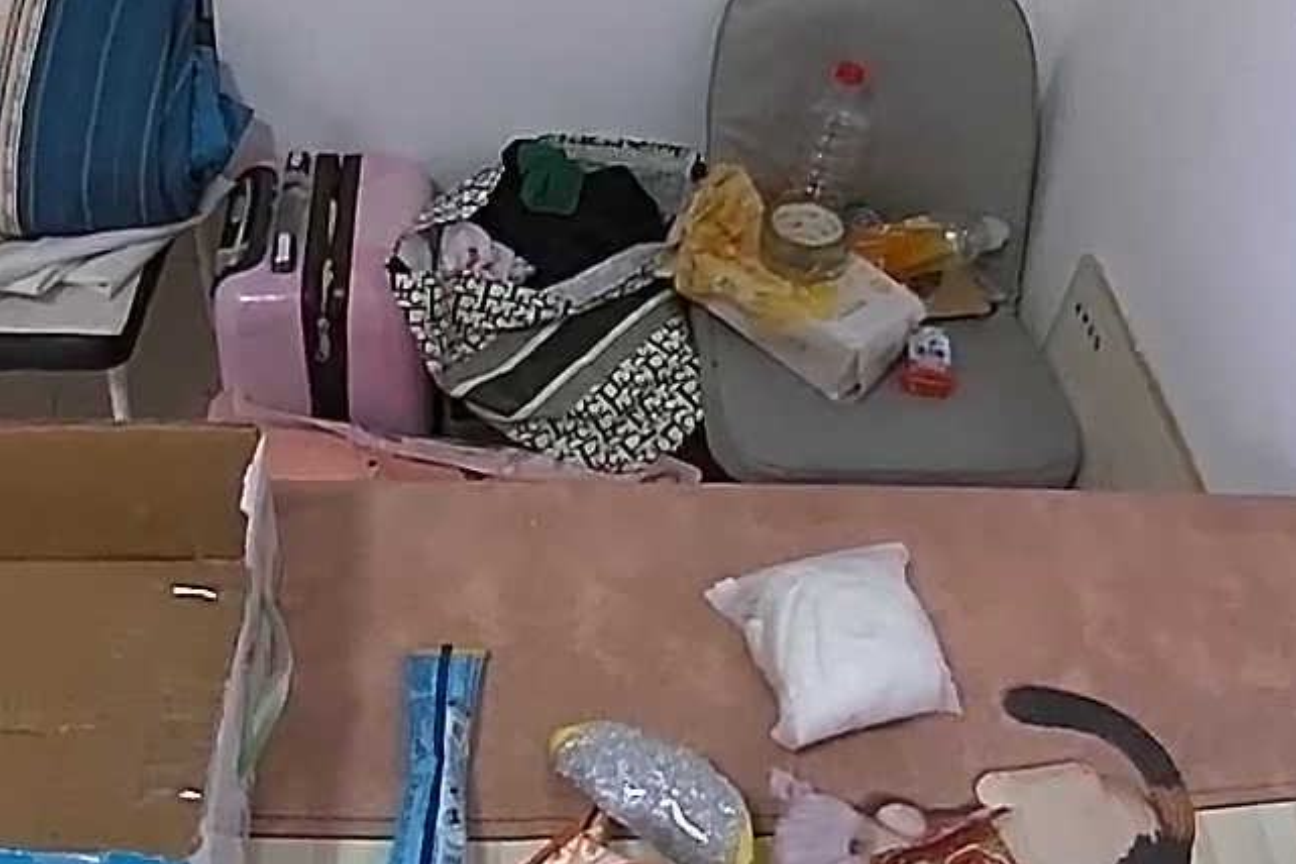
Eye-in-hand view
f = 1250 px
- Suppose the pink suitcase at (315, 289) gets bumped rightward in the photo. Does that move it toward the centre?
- Yes
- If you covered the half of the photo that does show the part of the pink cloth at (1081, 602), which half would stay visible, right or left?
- Left
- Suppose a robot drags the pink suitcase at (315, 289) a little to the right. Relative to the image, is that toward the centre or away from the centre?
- Toward the centre
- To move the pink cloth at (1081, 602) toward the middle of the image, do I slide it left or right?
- Left
